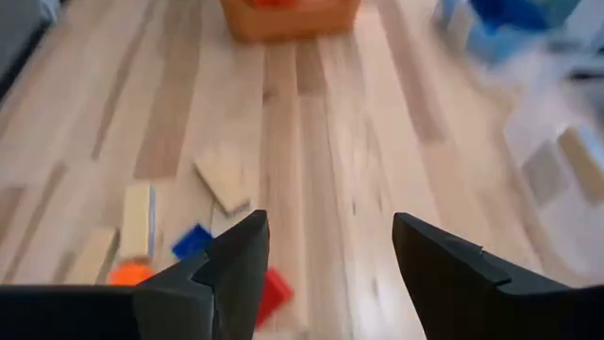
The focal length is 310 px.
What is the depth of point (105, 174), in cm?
32.3
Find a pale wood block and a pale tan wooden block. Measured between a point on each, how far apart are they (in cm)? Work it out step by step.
Pale wood block: at (219, 166), depth ~ 31.0 cm
Pale tan wooden block: at (92, 260), depth ~ 26.2 cm
Difference in the image plane ~ 12.5 cm
Depth difference = 31.0 - 26.2 = 4.8 cm
Total distance = sqrt(difference in the image plane**2 + depth difference**2) = sqrt(12.5**2 + 4.8**2) = 13.4 cm
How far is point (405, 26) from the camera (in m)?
0.458
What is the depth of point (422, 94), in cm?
38.3
